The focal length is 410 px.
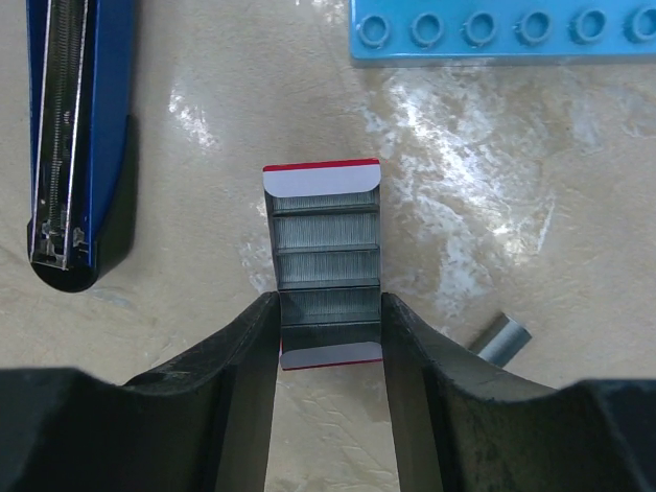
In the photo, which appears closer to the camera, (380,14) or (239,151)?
(380,14)

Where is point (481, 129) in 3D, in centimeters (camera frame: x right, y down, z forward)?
(5.6, -4.3, 15.0)

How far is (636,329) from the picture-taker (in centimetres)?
16.6

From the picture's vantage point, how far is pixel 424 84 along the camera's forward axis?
0.148 metres

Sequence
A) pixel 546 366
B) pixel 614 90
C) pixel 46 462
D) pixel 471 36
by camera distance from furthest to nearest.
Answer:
1. pixel 546 366
2. pixel 614 90
3. pixel 471 36
4. pixel 46 462

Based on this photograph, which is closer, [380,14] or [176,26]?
[380,14]

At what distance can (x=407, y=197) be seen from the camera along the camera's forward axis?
0.159m

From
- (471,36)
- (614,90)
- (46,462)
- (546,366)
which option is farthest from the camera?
(546,366)

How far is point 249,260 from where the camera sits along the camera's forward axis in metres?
0.170

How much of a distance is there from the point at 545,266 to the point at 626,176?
0.044 metres

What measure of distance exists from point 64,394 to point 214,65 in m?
0.142

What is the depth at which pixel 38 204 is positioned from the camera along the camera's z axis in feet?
0.452

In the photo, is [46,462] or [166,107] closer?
[46,462]

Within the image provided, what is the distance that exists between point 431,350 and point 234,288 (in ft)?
0.344

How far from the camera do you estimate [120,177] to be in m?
0.154

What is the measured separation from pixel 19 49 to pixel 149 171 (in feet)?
0.207

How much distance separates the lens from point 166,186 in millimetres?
165

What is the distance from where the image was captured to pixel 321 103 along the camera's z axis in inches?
6.00

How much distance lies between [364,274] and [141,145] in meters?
0.100

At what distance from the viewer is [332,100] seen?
5.97 inches

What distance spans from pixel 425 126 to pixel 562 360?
0.377ft

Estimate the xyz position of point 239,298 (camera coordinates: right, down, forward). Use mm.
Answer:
(-38, 22, 175)

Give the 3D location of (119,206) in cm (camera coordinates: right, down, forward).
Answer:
(-7.8, -1.5, 15.5)
